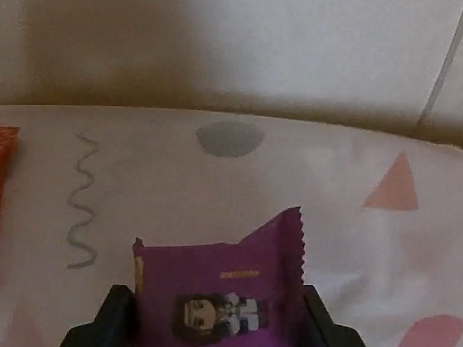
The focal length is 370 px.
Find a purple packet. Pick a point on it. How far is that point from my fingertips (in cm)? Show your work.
Where the fingertips would meet: pixel (217, 294), depth ≈ 12.9 cm
Purple packet: pixel (218, 307), depth ≈ 10.4 cm
Forward = object depth - fingertip depth = 10.4 - 12.9 = -2.5 cm
Right of the fingertips ≈ 0.0 cm
Down from the fingertips ≈ -0.3 cm
Distance = √(forward² + right² + down²) = √((-2.5)² + 0.0² + (-0.3)²) = 2.5 cm
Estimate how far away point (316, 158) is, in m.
0.16
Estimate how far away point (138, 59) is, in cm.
17.9
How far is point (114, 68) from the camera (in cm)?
18.7
